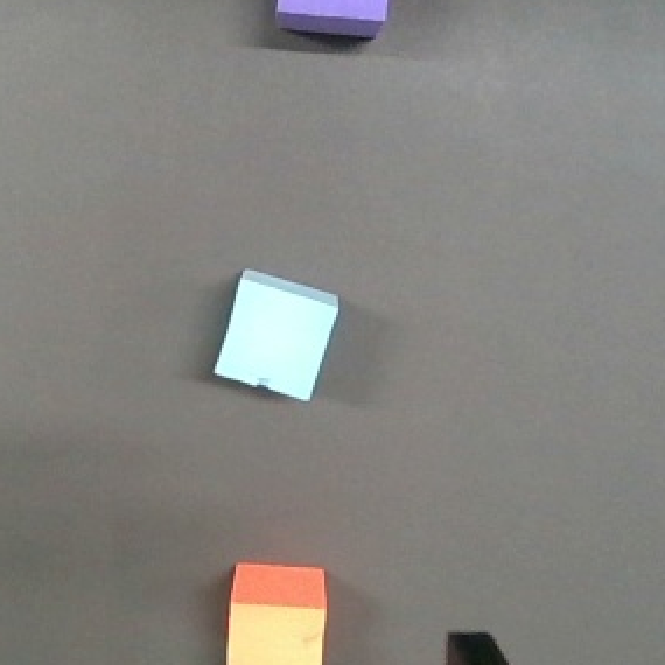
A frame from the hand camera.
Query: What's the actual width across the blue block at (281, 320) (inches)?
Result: Around 2.3 inches
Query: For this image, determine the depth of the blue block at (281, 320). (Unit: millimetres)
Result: Around 537 millimetres
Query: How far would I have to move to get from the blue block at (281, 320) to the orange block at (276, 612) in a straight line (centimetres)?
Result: Around 18.5 centimetres
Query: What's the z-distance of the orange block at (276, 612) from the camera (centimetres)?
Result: Around 56.8 centimetres
